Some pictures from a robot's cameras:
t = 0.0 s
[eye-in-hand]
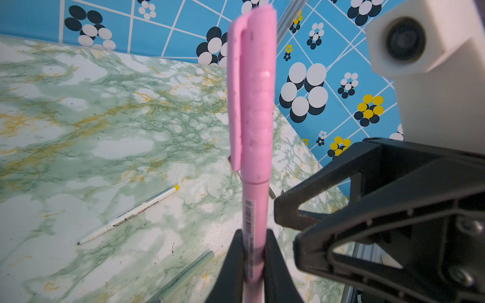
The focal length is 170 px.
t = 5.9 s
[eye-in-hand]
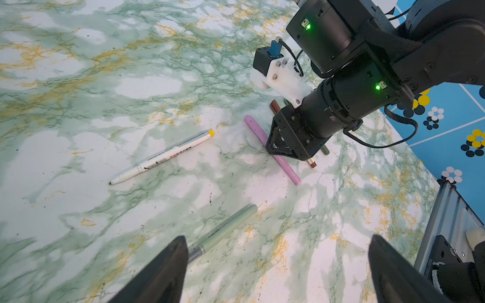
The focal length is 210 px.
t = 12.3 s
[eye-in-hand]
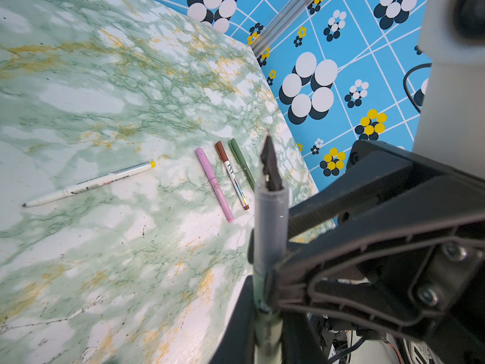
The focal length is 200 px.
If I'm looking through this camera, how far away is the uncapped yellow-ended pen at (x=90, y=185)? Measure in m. 0.248
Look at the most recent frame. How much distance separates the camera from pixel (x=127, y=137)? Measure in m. 0.303
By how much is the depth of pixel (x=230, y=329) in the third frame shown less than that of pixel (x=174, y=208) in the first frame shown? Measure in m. 0.211
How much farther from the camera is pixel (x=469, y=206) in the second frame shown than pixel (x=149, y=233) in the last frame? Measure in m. 0.223
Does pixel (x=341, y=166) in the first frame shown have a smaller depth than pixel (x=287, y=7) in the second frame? Yes.
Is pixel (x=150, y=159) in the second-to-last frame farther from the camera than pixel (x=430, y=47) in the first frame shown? Yes.
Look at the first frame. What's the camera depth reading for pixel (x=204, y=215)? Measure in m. 0.301
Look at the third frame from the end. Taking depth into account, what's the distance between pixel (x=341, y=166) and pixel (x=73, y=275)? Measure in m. 0.291
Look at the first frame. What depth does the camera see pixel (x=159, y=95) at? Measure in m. 0.397
